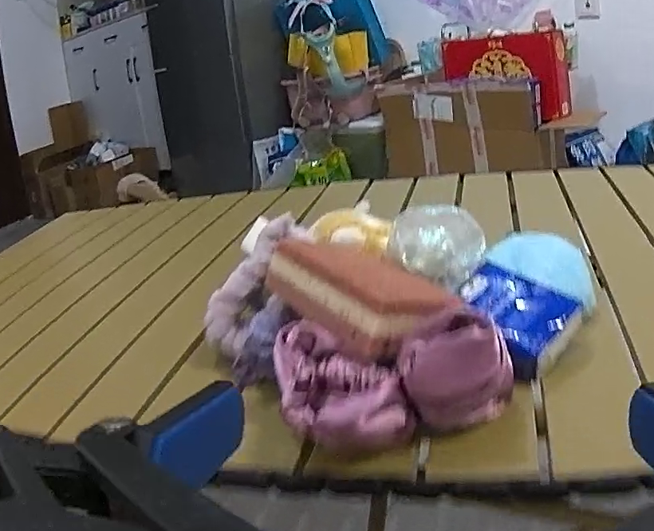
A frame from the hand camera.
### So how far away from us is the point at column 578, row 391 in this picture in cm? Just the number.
30.3

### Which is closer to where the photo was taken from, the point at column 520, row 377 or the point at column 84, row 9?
point at column 520, row 377

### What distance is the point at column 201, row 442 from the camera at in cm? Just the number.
11.2

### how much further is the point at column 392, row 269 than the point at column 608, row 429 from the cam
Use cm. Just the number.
6.1

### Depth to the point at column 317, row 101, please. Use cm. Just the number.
229.3

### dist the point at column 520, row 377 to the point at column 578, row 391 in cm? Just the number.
3.5

